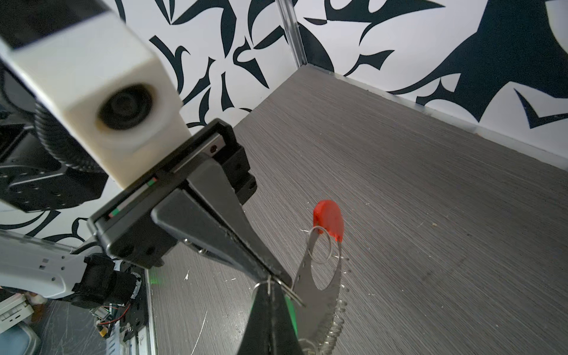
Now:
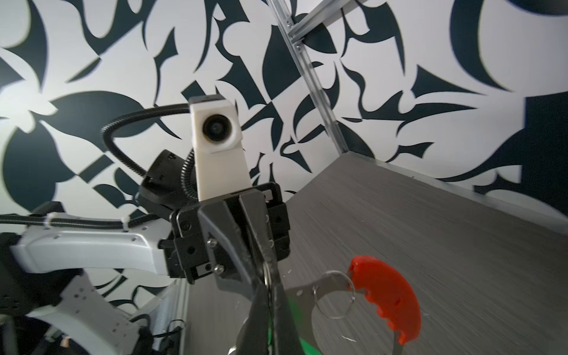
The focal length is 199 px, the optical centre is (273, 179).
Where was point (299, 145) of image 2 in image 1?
[255, 52]
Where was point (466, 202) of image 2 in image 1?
[409, 114]
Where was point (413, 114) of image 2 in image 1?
[382, 14]
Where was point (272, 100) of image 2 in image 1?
out of view
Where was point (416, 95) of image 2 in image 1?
out of view
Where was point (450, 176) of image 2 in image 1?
[399, 88]
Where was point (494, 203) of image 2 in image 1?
[430, 112]
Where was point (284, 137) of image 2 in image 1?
[237, 39]
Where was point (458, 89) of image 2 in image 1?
out of view
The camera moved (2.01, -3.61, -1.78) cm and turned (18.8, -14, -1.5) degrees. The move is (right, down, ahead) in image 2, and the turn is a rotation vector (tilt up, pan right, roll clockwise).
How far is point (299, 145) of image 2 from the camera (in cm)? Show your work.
In image 1: (255, 52)
Lens distortion: small, but non-square pixels can throw off triangulation
Depth ≈ 72.8 cm
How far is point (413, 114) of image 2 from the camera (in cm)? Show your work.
In image 1: (382, 14)
Lens distortion: small, but non-square pixels can throw off triangulation
Depth ≈ 42.3 cm
